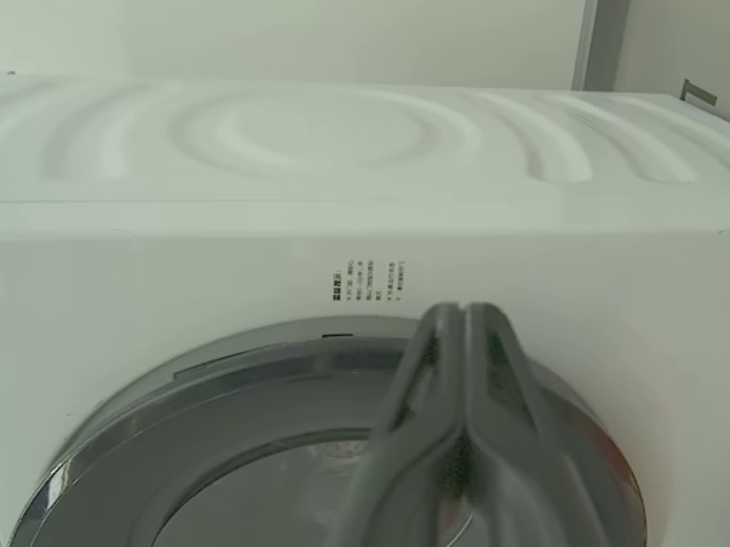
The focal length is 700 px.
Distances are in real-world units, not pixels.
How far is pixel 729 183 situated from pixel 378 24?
21.94 inches

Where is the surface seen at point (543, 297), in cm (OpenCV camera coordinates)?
(11.4, 1.4, 43.8)

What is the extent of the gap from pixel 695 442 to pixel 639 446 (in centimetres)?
4.2

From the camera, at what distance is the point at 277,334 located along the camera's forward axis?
0.446 meters

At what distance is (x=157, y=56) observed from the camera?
3.097 feet

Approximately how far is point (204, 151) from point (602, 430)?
0.349 m

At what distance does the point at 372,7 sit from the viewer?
0.918m

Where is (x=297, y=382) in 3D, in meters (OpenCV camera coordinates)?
(-0.040, 0.065, 0.427)

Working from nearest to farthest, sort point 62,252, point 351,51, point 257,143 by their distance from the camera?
1. point 62,252
2. point 257,143
3. point 351,51

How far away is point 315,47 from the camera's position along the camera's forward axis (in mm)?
941

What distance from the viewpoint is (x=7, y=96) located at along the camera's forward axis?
692 mm

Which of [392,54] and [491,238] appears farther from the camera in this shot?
[392,54]

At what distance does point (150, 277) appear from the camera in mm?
421

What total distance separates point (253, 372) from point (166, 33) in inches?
25.58

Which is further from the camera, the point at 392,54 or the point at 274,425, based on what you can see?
the point at 392,54

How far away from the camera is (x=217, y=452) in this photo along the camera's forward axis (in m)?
0.456

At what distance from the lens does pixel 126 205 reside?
1.449 feet

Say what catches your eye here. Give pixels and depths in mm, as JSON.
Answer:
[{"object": "machine", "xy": [325, 148], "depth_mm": 551}]
